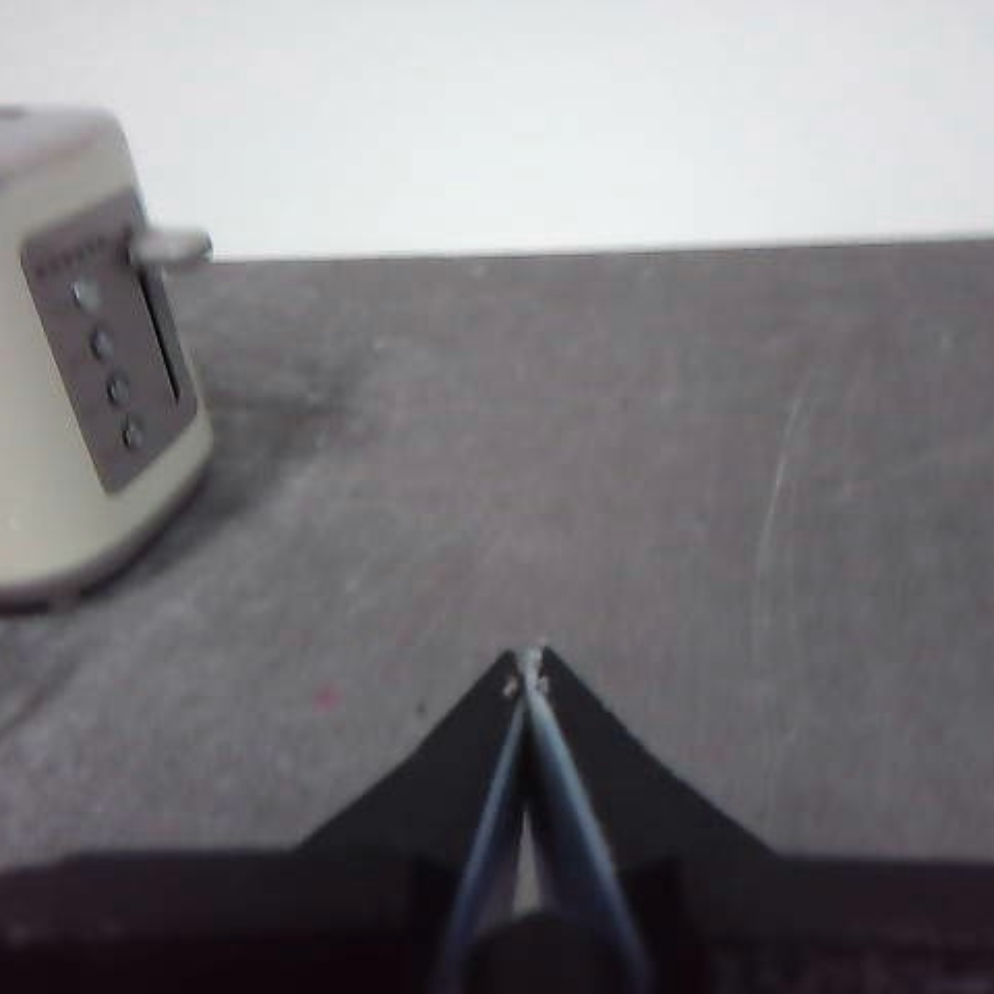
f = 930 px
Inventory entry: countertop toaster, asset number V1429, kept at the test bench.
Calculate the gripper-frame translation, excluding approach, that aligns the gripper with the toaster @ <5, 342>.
Left 18.7 centimetres, up 0.1 centimetres.
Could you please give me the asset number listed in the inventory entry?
The asset number listed is V1429.
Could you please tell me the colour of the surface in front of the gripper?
The surface is grey.
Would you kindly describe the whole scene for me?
A cream toaster with a grey control panel stands at the left on a grey, lightly scratched surface, with a plain white background behind it. The dark jaws of a gripper reach in from the bottom of the view, their tips together. The rest of the surface is mostly clear.
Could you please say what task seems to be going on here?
The gripper may be about to work with the toaster, but its jaws are holding nothing visible, so the exact task isn't clear.
